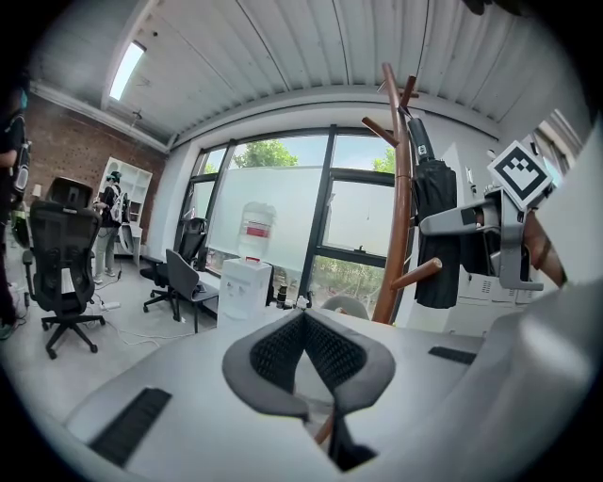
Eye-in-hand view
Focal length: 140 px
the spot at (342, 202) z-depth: 1.39 m
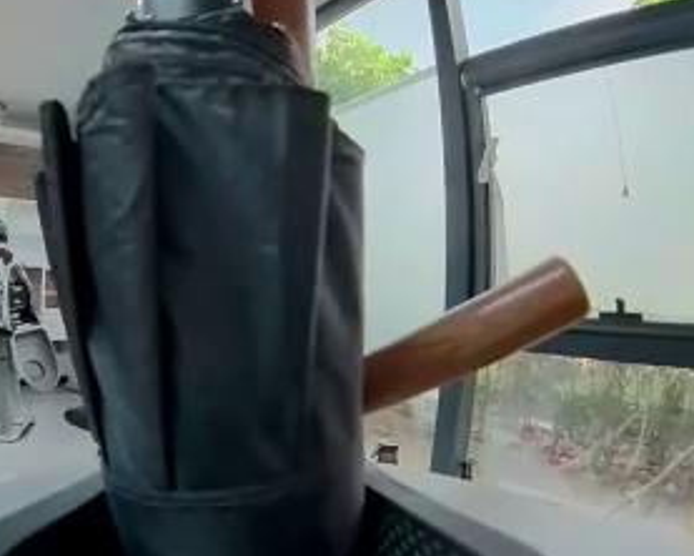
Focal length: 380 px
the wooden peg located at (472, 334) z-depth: 0.10 m
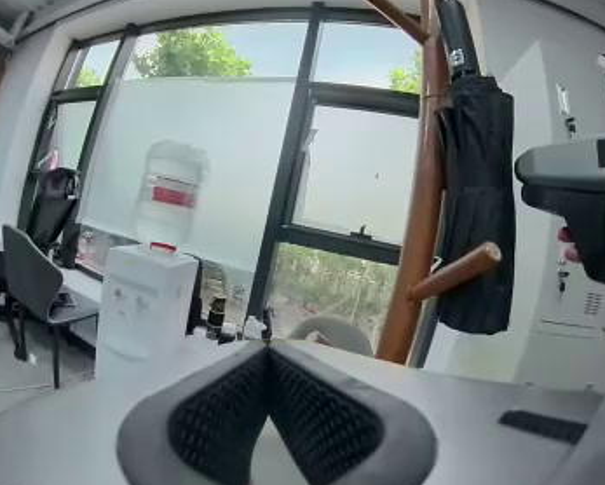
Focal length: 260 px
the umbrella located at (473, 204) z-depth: 0.20 m
